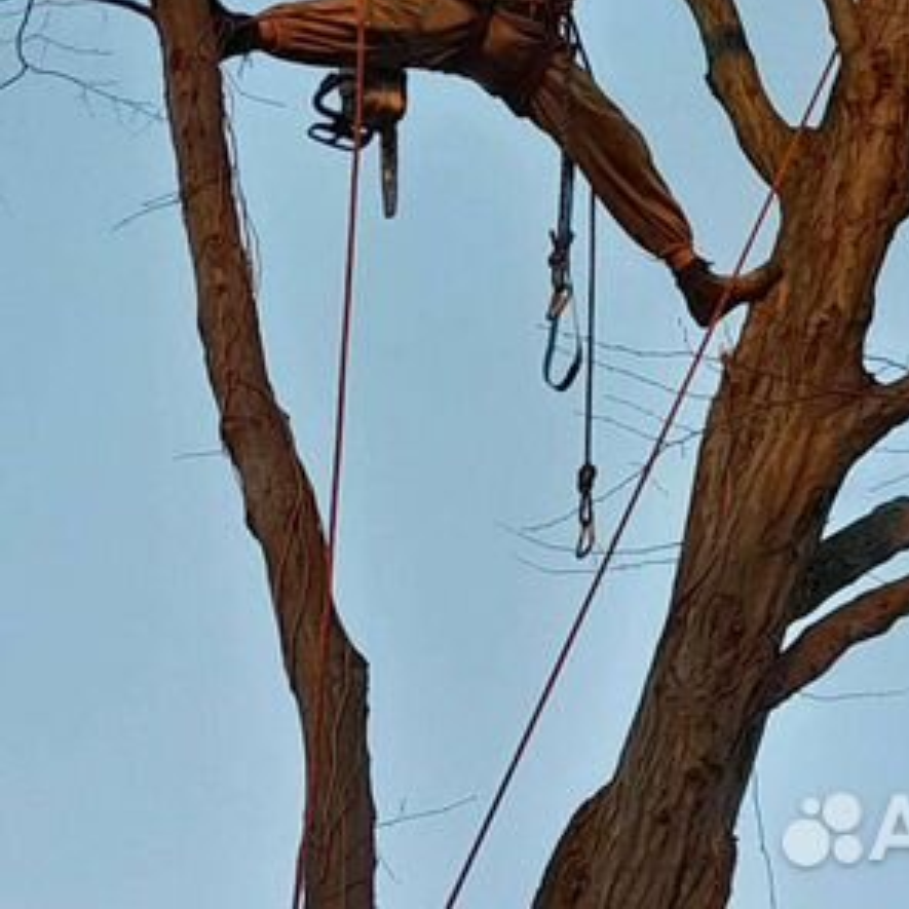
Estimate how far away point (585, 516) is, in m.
9.211
